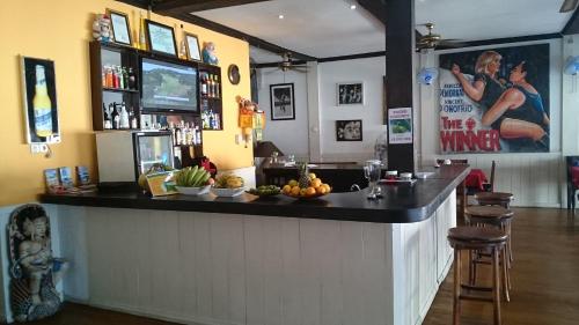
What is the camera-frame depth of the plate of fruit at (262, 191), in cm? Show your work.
Edge pixels: (248, 192), (281, 189)
Real span across the line of sight: about 21.2 cm
Span in pixels = sqrt((281 - 248)^2 + (192 - 189)^2) = 33 px
Focal length: about 450 px
Depth = focal length * real span / span in pixels = 450 * 21.2 / 33 = 289.1 cm
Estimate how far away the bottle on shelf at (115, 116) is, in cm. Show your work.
Edge pixels: (113, 103), (116, 129)
Real span across the line of sight: about 24.2 cm
Span in pixels = sqrt((116 - 113)^2 + (129 - 103)^2) = 26 px
Depth = focal length * real span / span in pixels = 450 * 24.2 / 26 = 418.8 cm
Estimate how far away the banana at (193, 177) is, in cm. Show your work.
Edge pixels: (194, 166), (194, 186)
Real span across the line of sight: about 13.8 cm
Span in pixels = 186 - 166 = 20 px
Depth = focal length * real span / span in pixels = 450 * 13.8 / 20 = 310.5 cm
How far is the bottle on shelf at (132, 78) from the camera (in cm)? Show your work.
Edge pixels: (132, 67), (132, 89)
Real span across the line of sight: about 20.8 cm
Span in pixels = 89 - 67 = 22 px
Depth = focal length * real span / span in pixels = 450 * 20.8 / 22 = 425.5 cm
